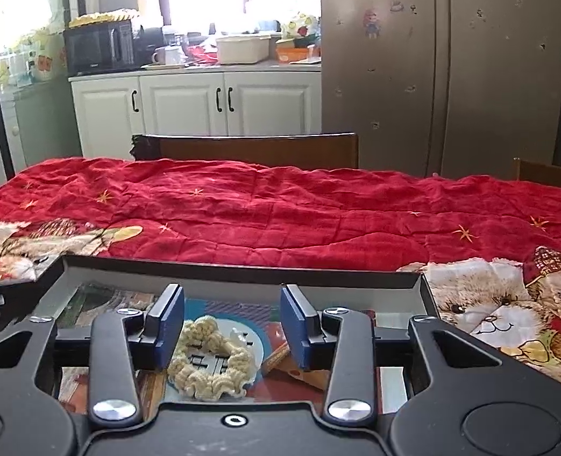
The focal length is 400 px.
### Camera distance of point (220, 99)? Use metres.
1.76

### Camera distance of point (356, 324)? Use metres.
0.09

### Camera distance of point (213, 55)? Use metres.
1.83

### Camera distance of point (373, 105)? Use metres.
1.31

